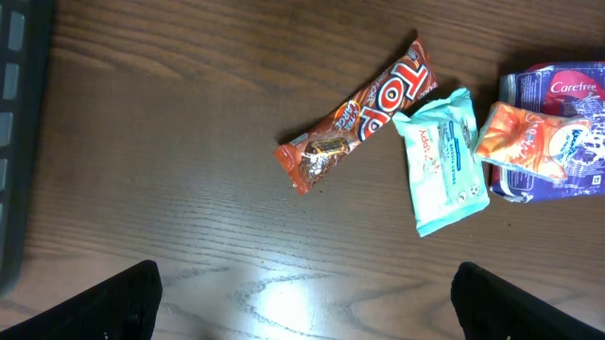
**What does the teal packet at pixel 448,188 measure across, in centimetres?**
~5.9 cm.

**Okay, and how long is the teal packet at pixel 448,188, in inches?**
~4.8 in.

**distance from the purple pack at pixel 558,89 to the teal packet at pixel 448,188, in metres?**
~0.123 m.

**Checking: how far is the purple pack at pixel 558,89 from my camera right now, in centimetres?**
~26.2 cm.

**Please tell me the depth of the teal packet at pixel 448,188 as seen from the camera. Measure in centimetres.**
~29.1 cm.

